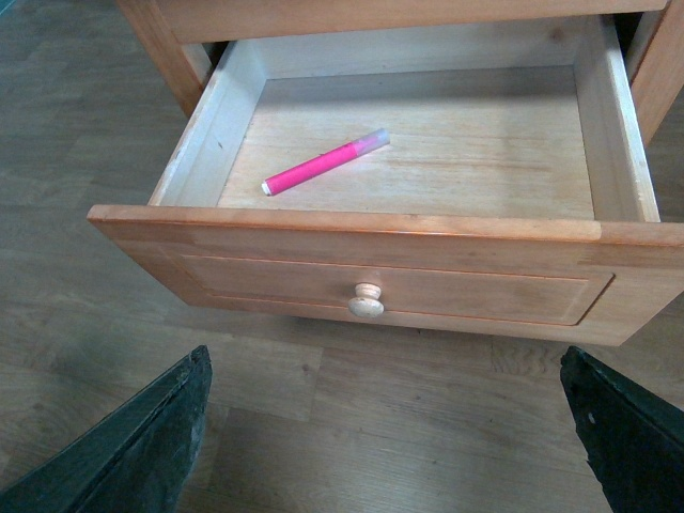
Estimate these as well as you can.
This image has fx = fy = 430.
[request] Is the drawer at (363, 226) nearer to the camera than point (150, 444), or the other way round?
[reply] point (150, 444)
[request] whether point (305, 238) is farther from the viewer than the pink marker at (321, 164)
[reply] nope
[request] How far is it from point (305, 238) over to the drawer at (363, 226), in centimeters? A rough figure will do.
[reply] roughly 4 cm
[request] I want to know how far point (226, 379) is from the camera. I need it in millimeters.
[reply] roughly 644 mm
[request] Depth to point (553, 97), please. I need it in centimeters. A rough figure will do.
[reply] roughly 40 cm
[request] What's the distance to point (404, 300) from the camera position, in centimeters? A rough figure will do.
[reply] roughly 31 cm
